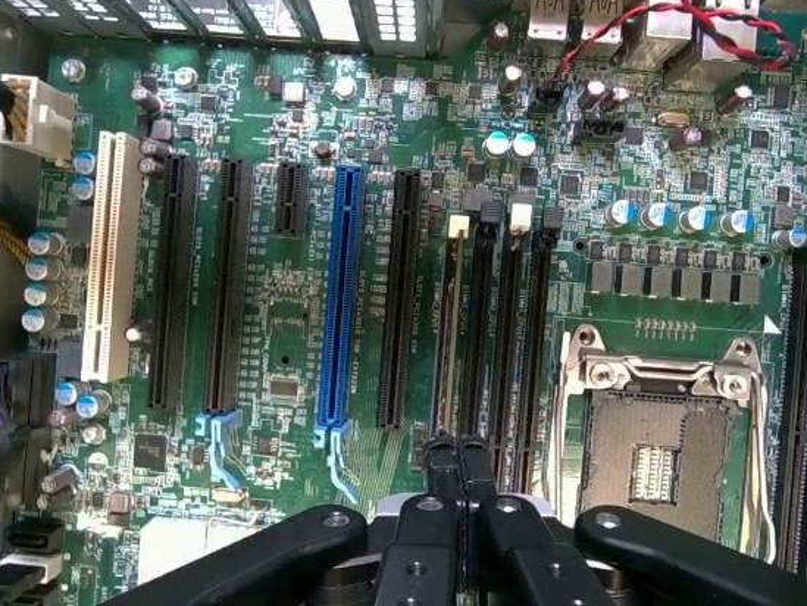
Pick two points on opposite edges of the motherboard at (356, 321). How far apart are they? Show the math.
Actual size ≈ 27.0 cm
Endpoints: (27, 327), (789, 314)
Apparent size = √((789 − 27)² + (327 − 314)²) = 762 px
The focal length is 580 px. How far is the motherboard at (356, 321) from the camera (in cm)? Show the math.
Depth = focal length × actual size / apparent size = 580 × 27.0 / 762 = 20.6 cm
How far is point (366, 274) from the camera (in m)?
0.209
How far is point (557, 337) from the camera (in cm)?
20.7
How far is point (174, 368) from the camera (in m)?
0.205
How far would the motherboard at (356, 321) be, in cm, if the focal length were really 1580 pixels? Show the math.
Depth = focal length × actual size / apparent size = 1580 × 27.0 / 762 = 56.0 cm
